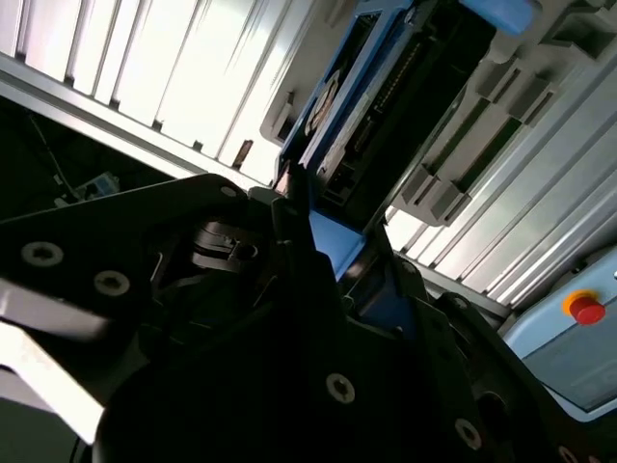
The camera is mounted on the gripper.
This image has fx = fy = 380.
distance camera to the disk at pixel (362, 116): 5 in
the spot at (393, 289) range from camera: 4 in
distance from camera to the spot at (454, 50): 5 in
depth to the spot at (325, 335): 3 in
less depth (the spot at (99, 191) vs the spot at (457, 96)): the spot at (457, 96)
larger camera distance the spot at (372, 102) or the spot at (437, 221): the spot at (437, 221)
